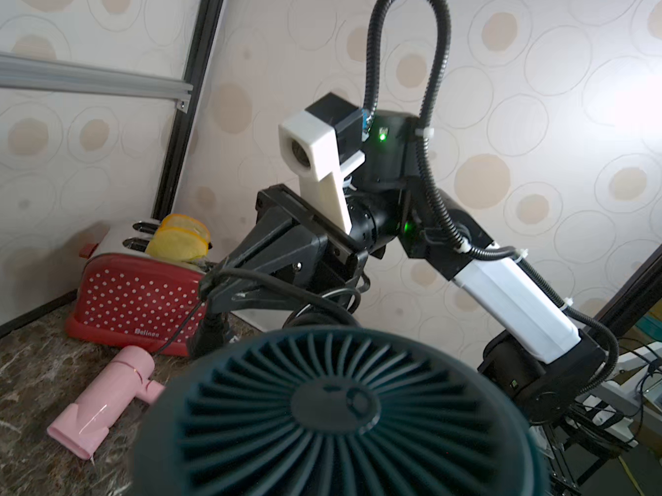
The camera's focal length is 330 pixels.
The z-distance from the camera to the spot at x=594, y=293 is 0.697 meters.
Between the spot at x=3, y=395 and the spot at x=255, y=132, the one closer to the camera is the spot at x=3, y=395.
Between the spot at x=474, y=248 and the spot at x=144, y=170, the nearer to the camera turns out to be the spot at x=474, y=248.
